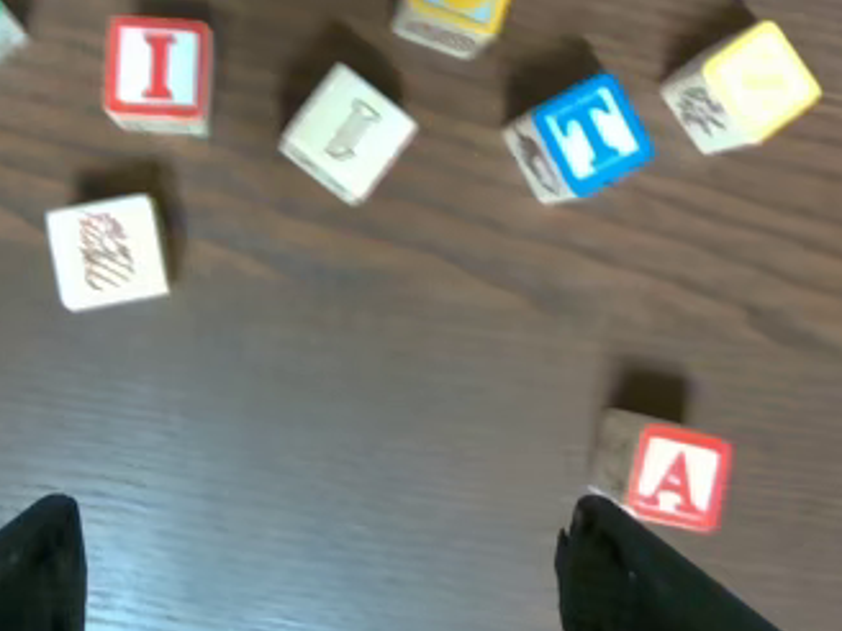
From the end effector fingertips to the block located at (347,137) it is 17 centimeters.
